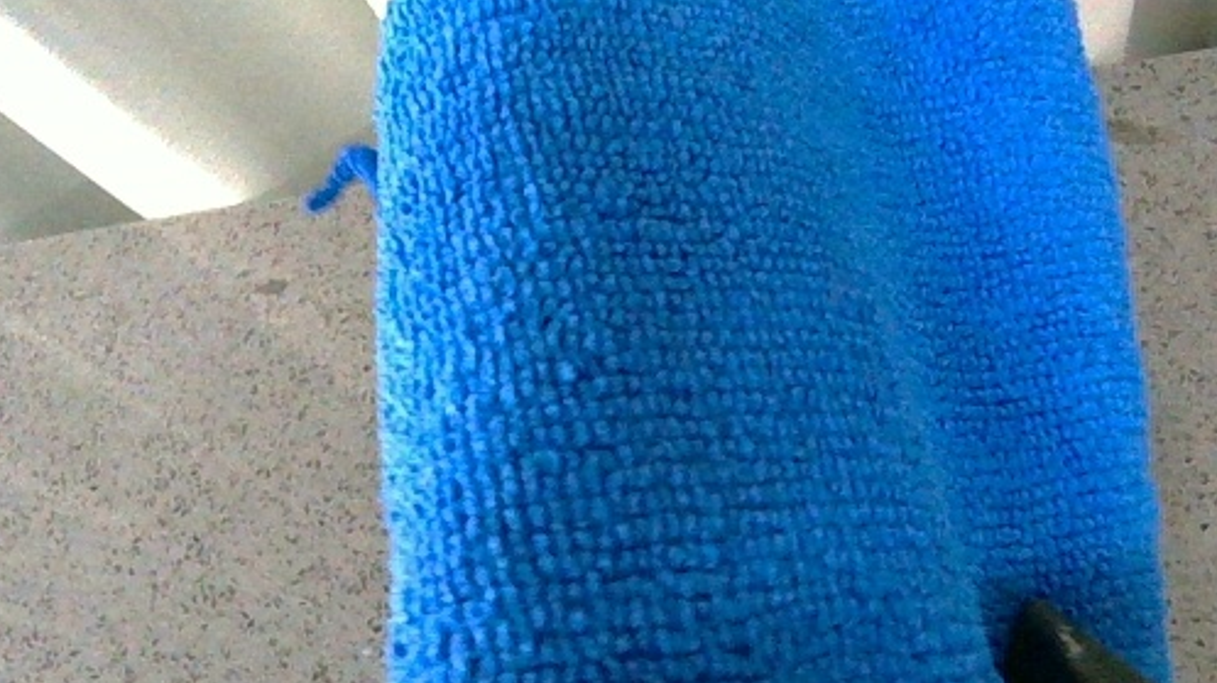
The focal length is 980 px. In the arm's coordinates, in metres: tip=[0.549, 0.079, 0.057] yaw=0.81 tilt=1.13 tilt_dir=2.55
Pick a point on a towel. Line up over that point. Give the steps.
Towel: pixel (721, 446)
Spot straight below the gripper: (755, 638)
Offset right in the picture ≈ 0.005 m (measured in the arm's xy plane; from this camera angle, the point appears left of the landing spot)
Offset up in the picture ≈ 0.002 m
Picture right, in the arm's axes = (cos(yaw), sin(yaw)) = (cos(0.81), sin(0.81)) = (0.689, 0.724)
Picture up, in the arm's axes = (-sin(yaw), cos(yaw)) = (-0.724, 0.689)
Move = offset right × picture right + offset up × picture up = 0.005 × (0.689, 0.724) + 0.002 × (-0.724, 0.689) = (0.002, 0.005) m
Target = tip + move = (0.549, 0.079) + (0.002, 0.005) = (0.551, 0.084) m
Distance to move = √(0.002² + 0.005²) = 0.005 m
Lined up to begin with (within 0.02 m)? 0.005 < 0.02, so yes
